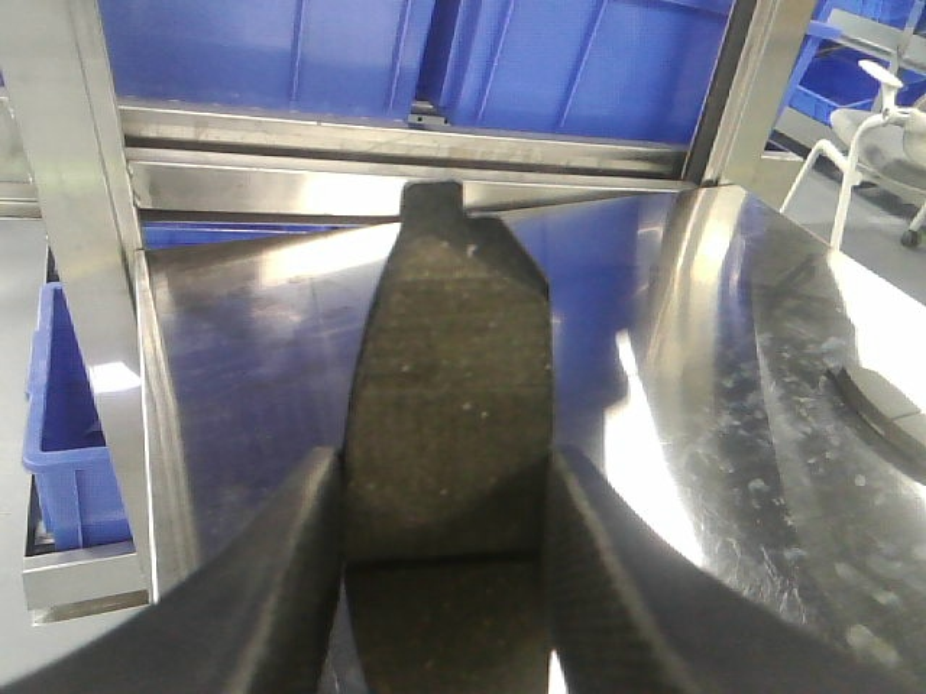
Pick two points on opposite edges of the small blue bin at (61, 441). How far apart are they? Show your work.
Real span ~ 26.5 cm
Edges: (33, 340), (91, 545)
Apparent span = sqrt((91 - 33)**2 + (545 - 340)**2) = 213 px
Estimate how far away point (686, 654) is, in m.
0.06
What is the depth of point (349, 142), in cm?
64.7
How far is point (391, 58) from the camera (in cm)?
71.3
